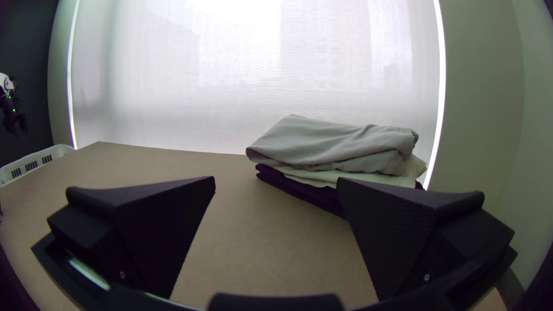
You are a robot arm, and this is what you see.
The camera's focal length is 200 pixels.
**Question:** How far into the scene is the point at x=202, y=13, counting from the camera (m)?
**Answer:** 0.551 m.

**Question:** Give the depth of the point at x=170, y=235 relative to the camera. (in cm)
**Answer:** 6.0 cm.

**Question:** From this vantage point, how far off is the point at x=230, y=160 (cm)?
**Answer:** 53.6 cm.

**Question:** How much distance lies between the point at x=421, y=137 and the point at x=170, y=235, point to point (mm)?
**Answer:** 773 mm.

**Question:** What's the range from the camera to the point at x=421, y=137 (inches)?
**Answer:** 23.0 in.

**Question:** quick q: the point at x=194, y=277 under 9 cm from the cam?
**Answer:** No.

